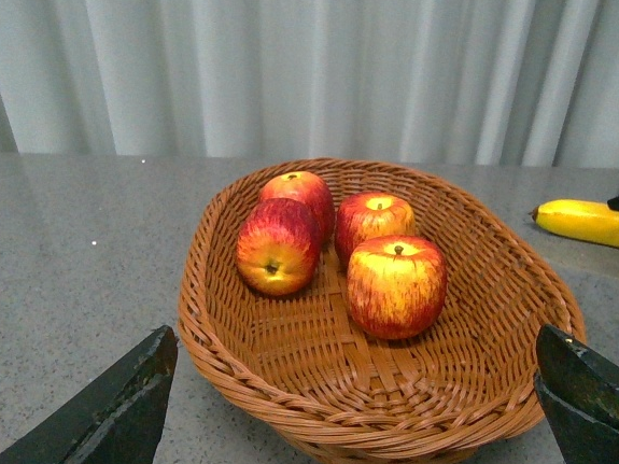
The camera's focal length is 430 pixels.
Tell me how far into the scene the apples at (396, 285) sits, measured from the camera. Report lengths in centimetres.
26.0 centimetres
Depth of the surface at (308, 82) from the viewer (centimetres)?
62.3 centimetres
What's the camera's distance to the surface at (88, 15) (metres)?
0.564 metres
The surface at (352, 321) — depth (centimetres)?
31.1 centimetres
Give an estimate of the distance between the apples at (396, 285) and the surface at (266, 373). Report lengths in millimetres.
96 millimetres
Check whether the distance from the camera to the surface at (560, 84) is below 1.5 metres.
yes
